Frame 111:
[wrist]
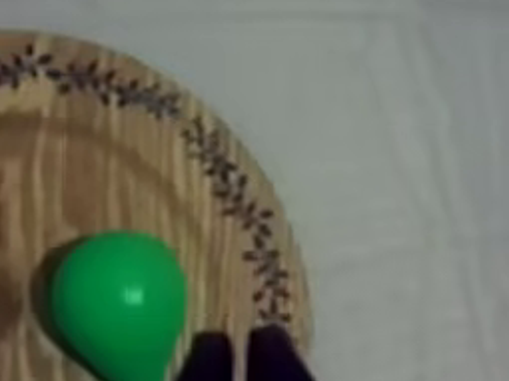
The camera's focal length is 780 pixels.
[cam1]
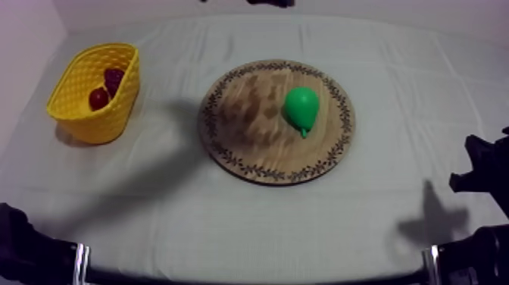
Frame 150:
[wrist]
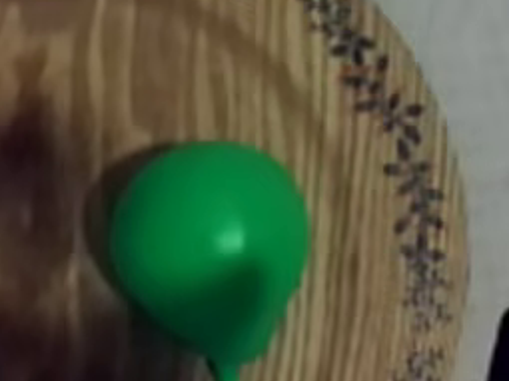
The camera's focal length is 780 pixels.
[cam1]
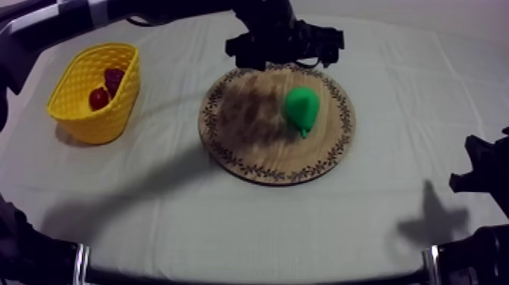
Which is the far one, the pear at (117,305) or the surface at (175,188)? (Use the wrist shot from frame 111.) surface at (175,188)
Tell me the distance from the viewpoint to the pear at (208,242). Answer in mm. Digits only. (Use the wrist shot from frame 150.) 276
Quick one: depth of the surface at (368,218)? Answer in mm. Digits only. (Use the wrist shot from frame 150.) 338
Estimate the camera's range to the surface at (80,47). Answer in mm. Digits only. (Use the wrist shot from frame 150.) 316
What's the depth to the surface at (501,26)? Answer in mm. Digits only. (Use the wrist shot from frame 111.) 627
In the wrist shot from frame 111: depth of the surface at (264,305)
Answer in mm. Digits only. 469
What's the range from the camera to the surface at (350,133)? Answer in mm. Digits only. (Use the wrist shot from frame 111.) 538
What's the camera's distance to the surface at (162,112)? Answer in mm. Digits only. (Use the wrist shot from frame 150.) 322
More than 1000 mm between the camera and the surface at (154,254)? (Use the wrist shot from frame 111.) No
